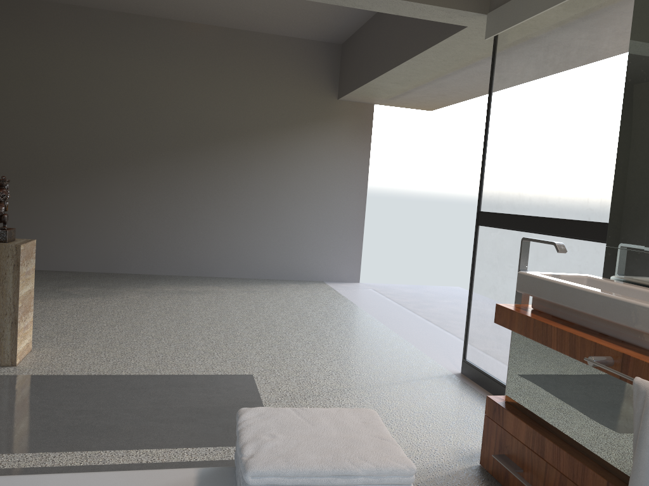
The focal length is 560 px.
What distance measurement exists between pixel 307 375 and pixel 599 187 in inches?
119

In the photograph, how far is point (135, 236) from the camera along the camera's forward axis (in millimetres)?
6644

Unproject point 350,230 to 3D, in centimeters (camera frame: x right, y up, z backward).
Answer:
(34, 9, -726)

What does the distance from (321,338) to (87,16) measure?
4639mm

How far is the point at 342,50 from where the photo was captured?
697 cm

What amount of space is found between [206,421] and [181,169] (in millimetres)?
4529

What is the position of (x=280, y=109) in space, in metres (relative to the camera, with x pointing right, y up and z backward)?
(-0.54, 1.58, -6.91)

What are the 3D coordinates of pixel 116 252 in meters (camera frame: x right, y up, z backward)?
(-2.45, -0.18, -6.61)

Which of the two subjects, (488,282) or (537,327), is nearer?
(537,327)

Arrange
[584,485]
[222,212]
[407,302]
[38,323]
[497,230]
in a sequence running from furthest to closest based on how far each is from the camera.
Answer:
[222,212] > [407,302] > [497,230] > [38,323] > [584,485]

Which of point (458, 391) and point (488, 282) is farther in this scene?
point (488, 282)

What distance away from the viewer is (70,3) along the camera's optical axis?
6.22 meters

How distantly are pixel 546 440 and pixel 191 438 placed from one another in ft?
4.78

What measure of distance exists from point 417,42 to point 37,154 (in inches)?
173

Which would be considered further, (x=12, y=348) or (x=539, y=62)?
(x=539, y=62)

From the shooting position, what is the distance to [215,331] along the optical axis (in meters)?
4.30

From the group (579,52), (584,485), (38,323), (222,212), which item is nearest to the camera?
(584,485)

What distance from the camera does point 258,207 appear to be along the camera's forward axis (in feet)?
22.8

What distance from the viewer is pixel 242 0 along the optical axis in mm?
5670

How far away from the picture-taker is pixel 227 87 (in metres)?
6.74

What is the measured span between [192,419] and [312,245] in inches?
181

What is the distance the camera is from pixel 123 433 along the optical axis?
2.46m

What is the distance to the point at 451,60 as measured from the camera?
4701 mm
